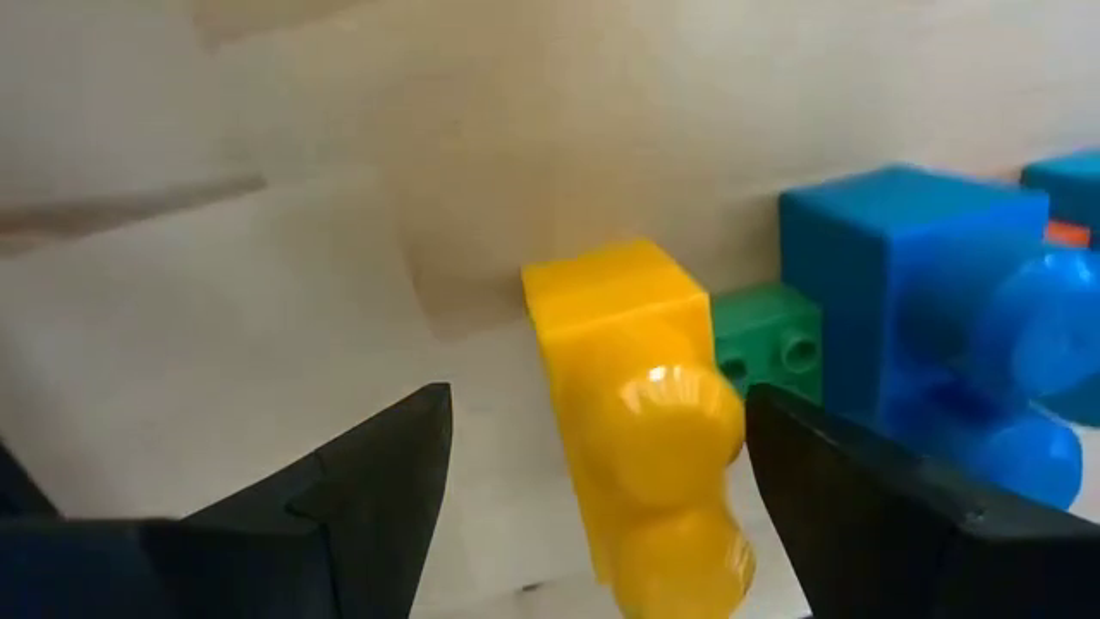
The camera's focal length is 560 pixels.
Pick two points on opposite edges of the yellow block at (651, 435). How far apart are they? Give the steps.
True size: about 3.3 cm
Edges: (565, 457), (743, 412)
Size in the image = sqrt((743 - 565)^2 + (457 - 412)^2) = 184 px
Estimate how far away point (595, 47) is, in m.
0.12
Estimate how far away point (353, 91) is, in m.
0.12
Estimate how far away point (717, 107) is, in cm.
12.6
